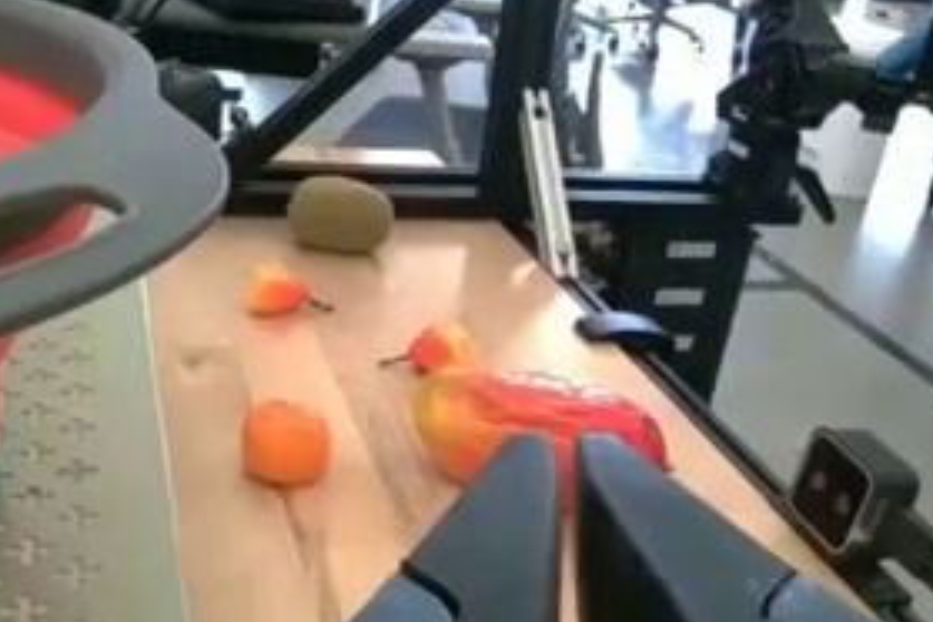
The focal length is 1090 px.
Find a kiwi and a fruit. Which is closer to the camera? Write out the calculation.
Kiwi: pixel (339, 215), depth ≈ 73.9 cm
Fruit: pixel (282, 433), depth ≈ 48.6 cm
Compare the depths: 48.6 < 73.9
Closer: fruit
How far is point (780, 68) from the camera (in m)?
0.875
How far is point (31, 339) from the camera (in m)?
0.259
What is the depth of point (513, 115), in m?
0.829
